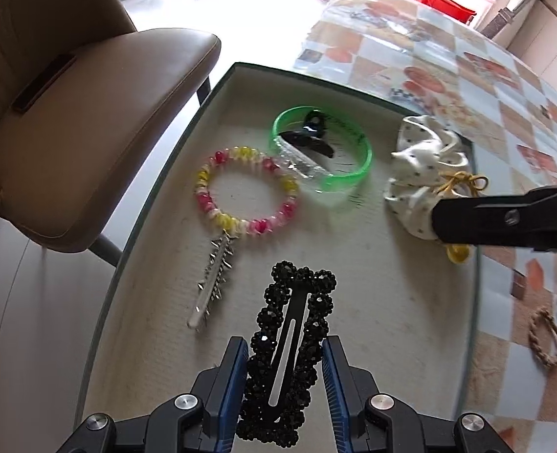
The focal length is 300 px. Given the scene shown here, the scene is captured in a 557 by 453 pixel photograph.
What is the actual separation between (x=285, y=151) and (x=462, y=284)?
0.161 m

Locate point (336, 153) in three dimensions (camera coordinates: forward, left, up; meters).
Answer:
(0.225, -0.044, 0.057)

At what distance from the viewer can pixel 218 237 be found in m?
0.188

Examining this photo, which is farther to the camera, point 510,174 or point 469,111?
point 469,111

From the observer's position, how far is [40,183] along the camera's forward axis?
344 mm

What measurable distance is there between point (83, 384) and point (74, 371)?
747 mm

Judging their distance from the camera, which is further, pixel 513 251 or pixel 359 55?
pixel 359 55

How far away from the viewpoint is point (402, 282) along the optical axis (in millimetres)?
189

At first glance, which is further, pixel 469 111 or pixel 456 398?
pixel 469 111

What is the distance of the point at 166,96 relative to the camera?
42.7 cm

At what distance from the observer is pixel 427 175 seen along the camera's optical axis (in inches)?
7.10

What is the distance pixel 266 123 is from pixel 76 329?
791 millimetres

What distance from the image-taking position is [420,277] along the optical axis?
0.192 m

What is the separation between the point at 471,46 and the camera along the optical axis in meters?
0.352

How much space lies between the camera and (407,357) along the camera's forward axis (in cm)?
16.9

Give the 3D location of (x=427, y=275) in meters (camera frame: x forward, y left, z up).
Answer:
(0.193, -0.106, -0.032)

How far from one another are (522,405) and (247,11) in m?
1.786

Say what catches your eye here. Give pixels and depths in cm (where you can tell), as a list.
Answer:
- braided bracelet (547,339)
- pink-and-yellow bead bracelet (247,197)
- silver spiked clip (212,280): 17.4 cm
- black beaded hair clip (296,304): 12.1 cm
- scrunchie (423,168): 18.1 cm
- beige-lined tray (379,324): 17.6 cm
